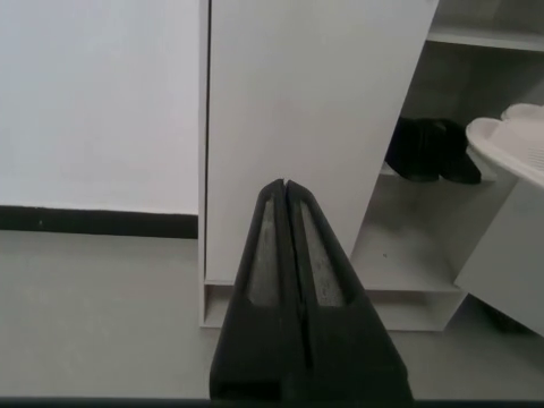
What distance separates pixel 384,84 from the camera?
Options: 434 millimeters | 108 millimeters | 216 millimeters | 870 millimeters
434 millimeters

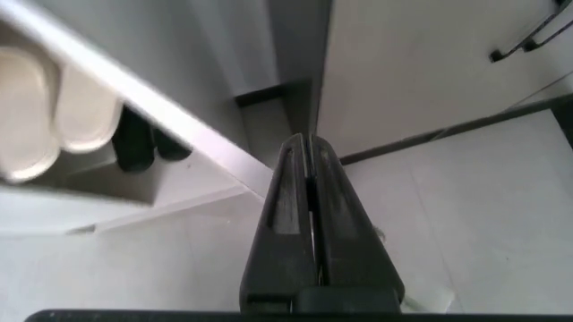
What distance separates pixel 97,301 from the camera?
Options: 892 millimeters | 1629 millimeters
892 millimeters

